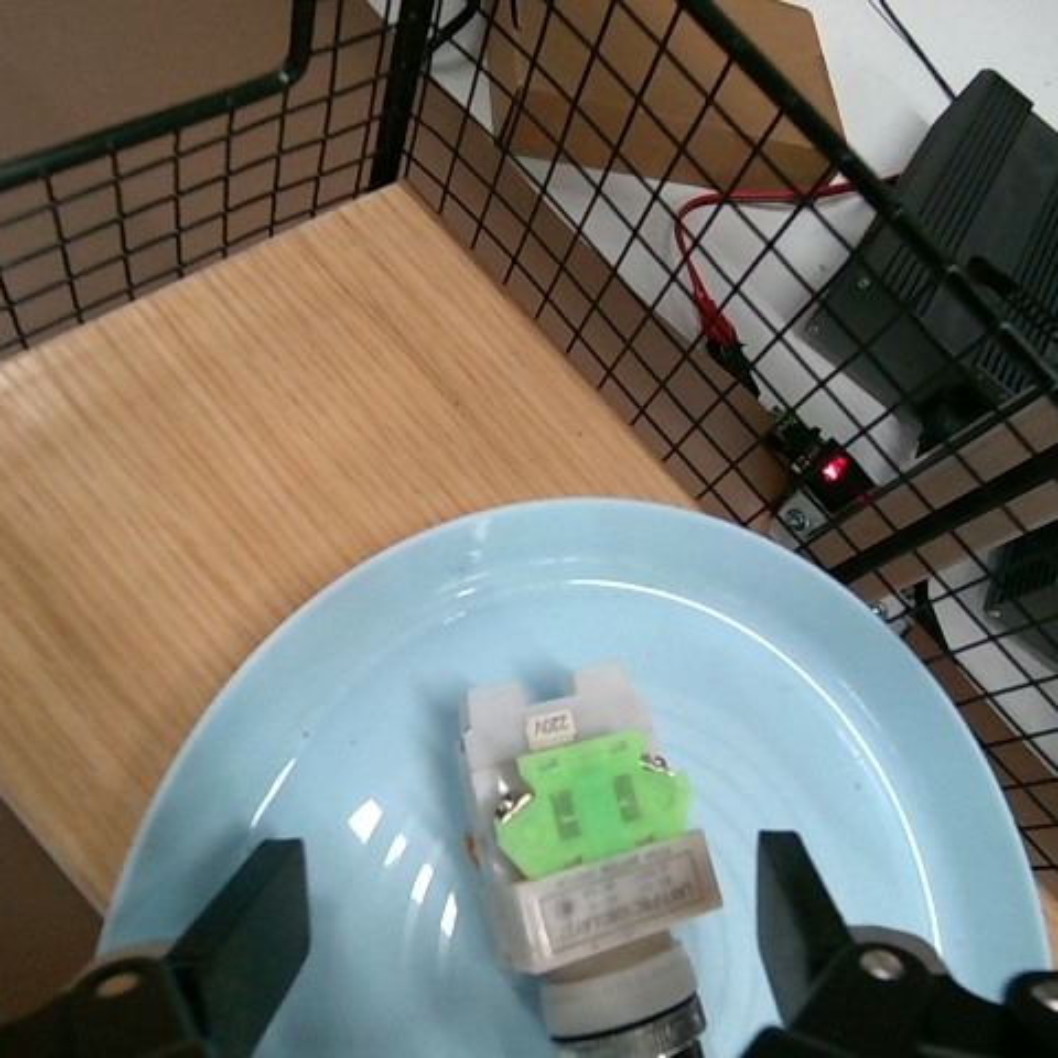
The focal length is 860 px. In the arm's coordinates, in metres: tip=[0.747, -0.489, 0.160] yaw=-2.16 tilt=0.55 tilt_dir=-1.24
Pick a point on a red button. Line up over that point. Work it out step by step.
Red button: pixel (594, 849)
Where the gripper would land: (535, 861)
Offset right in the picture ~ 0.004 m
Offset up in the picture ~ 0.001 m
Picture right, in the arm's axes = (cos(yaw), sin(yaw)) = (cos(-2.16), sin(-2.16)) = (-0.556, -0.831)
Picture up, in the arm's axes = (-sin(yaw), cos(yaw)) = (0.831, -0.556)
Move = offset right * picture right + offset up * picture up = 0.004 * (-0.556, -0.831) + 0.001 * (0.831, -0.556) = (-0.001, -0.004) m
New position = tip + move = (0.747, -0.489) + (-0.001, -0.004) = (0.746, -0.493) m
Distance to move = sqrt((-0.001)**2 + (-0.004)**2) = 0.004 m
Already lined up (within 0.02 m)? 0.004 < 0.02, so yes
